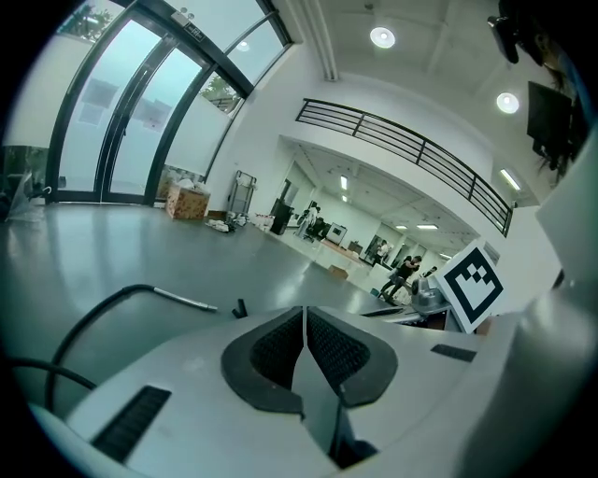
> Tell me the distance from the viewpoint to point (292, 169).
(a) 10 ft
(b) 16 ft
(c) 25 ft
b
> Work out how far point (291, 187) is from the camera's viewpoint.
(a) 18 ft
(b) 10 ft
a
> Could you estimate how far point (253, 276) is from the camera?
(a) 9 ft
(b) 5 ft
b
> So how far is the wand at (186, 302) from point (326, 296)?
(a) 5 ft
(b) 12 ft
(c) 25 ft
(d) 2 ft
a
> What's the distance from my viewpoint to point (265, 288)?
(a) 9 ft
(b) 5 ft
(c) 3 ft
b
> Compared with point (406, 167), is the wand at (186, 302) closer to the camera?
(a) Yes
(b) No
a
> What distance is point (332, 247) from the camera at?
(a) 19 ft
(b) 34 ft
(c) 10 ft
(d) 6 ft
c
